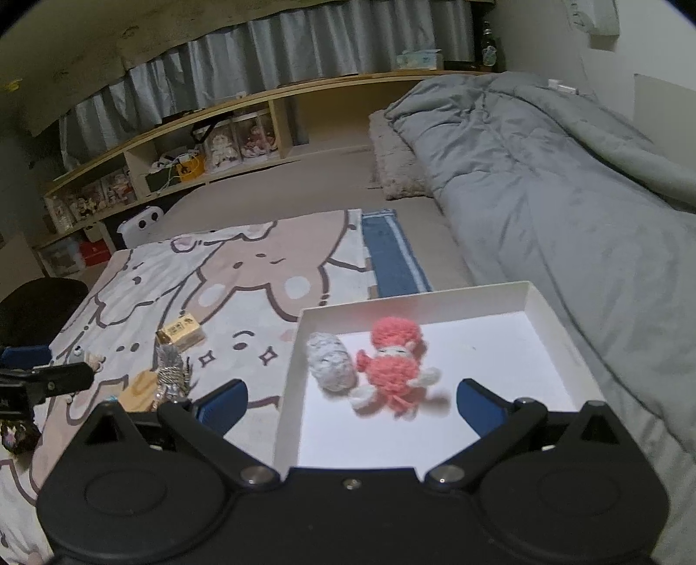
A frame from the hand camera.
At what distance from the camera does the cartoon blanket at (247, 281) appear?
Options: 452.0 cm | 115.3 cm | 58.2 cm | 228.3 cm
58.2 cm

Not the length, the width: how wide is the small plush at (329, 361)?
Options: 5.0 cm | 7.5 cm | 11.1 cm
5.0 cm

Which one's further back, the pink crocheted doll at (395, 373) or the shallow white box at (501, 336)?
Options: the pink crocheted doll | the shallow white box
the shallow white box

